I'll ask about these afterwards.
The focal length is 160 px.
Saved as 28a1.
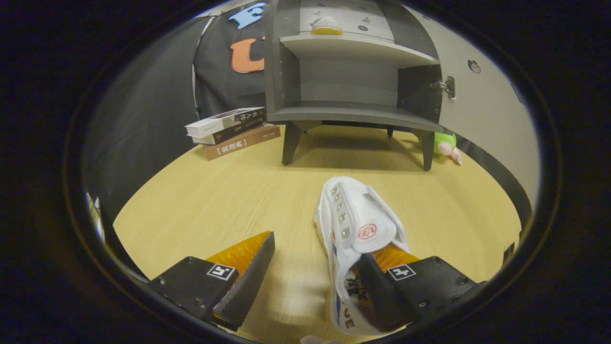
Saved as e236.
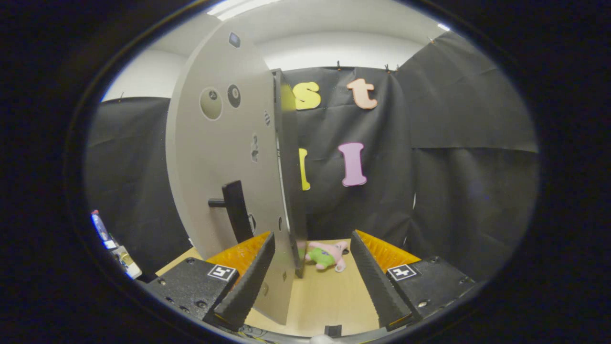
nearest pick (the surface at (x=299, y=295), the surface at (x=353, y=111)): the surface at (x=299, y=295)
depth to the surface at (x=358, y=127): 89 cm
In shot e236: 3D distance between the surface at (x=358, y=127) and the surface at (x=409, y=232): 94 cm
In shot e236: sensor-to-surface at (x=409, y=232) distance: 94 cm
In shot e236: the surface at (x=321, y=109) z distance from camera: 89 cm
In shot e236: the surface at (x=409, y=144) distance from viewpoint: 86 cm
